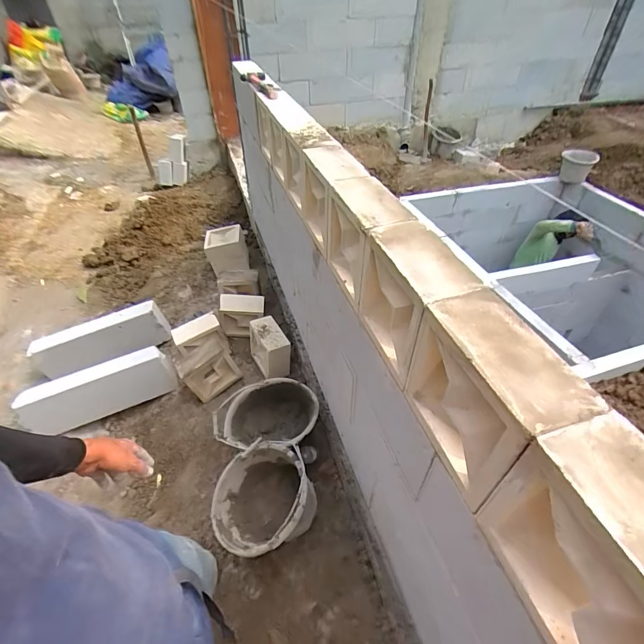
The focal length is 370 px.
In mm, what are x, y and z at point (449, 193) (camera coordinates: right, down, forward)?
(852, -855, 2481)

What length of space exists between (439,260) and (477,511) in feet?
1.12

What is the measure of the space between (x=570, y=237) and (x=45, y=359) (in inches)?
117.90

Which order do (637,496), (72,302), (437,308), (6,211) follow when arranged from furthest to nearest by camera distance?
(6,211) > (72,302) > (437,308) > (637,496)

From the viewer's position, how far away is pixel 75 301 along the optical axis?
1.91 meters

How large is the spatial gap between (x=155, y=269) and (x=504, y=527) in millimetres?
2036

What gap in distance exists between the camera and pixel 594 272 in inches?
94.73

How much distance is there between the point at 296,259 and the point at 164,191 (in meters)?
1.48

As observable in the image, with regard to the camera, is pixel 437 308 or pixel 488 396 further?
pixel 437 308

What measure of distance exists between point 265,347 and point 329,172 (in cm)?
82.6

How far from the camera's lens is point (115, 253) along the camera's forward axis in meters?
2.07

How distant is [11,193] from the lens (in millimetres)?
2197

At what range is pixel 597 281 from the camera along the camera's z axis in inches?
94.07

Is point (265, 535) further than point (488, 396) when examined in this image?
Yes

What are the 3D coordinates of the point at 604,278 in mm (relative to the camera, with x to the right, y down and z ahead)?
(1799, -277, 2376)

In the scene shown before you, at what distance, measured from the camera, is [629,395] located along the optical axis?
1.52m

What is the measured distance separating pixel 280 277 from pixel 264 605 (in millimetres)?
1152

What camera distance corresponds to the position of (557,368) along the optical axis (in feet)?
1.33

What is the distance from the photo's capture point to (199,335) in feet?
4.88

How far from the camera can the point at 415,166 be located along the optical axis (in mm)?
2684

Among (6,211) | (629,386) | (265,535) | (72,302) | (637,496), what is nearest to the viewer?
(637,496)

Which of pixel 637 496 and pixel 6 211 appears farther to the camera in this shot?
pixel 6 211

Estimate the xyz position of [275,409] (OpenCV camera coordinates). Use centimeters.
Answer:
(-16.6, 31.6, 134.0)
